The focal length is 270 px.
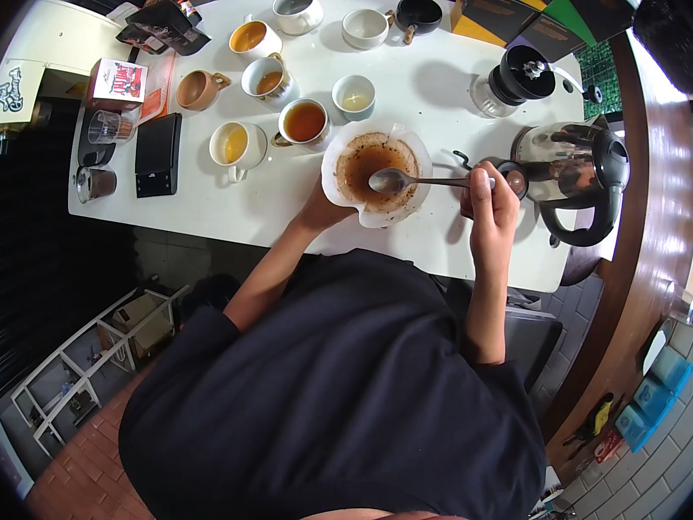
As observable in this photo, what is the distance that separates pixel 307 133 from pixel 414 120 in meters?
0.189

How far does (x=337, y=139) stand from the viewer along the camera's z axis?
267 mm

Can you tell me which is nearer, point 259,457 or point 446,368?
point 259,457

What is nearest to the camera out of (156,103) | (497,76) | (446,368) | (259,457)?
(259,457)

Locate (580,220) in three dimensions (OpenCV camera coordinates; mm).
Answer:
(515, -87, 414)

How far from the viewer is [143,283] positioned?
5.083ft

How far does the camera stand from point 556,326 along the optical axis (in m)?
0.603

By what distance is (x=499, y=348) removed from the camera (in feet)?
1.098

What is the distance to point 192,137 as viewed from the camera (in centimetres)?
45.8

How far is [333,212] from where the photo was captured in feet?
1.179

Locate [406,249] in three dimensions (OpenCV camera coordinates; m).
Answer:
(0.107, -0.018, 0.466)

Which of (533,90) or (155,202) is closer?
(533,90)

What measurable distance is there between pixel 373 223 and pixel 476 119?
1.067ft

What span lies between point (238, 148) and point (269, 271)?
0.260 m

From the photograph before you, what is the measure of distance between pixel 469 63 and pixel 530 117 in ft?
0.532

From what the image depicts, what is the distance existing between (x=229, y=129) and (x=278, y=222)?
20.6 cm

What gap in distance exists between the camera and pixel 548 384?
2.983 ft

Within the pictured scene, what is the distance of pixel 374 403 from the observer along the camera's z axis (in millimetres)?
183

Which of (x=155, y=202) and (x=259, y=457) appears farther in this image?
(x=155, y=202)

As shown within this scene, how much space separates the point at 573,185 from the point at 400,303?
0.372m

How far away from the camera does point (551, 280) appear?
45.7 cm

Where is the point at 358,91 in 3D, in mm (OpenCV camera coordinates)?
(19, -287, 389)

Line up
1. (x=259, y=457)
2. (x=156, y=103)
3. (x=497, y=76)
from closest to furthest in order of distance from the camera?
1. (x=259, y=457)
2. (x=497, y=76)
3. (x=156, y=103)
